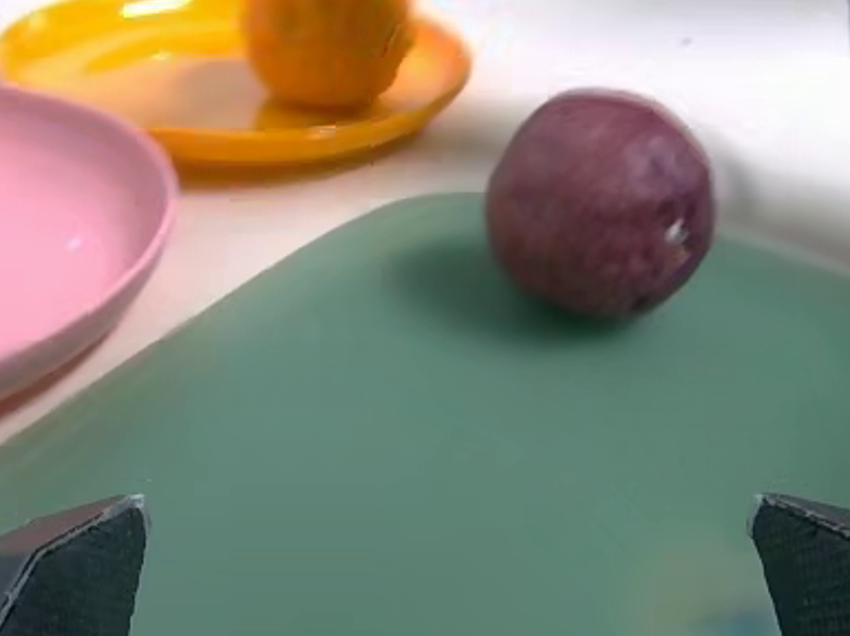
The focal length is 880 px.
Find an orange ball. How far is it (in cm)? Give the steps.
Pixel: (327, 18)
Opposite edges: (243, 27), (409, 27)
Apparent span = 409 - 243 = 166 px
Real span ≈ 6.7 cm
Depth = focal length · real span / apparent span = 880 · 6.7 / 166 = 35.5 cm
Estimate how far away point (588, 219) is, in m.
0.223
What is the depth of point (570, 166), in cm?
22.0
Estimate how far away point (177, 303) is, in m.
0.253
